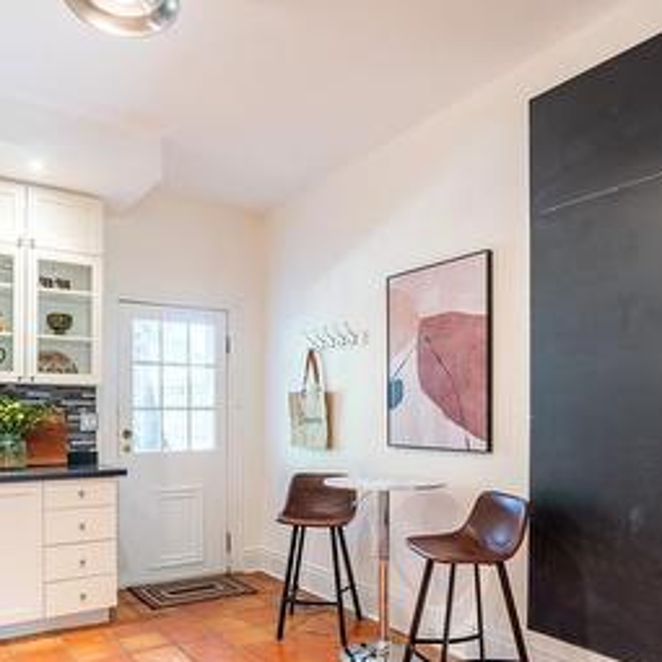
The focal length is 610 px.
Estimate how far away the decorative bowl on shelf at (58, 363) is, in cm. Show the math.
Opposite edges: (37, 362), (76, 362)
Physical size ≈ 23.3 cm
Size in pixels = 76 - 37 = 39 px
Distance from the camera = focal length × physical size / size in pixels = 610 × 23.3 / 39 = 364.4 cm
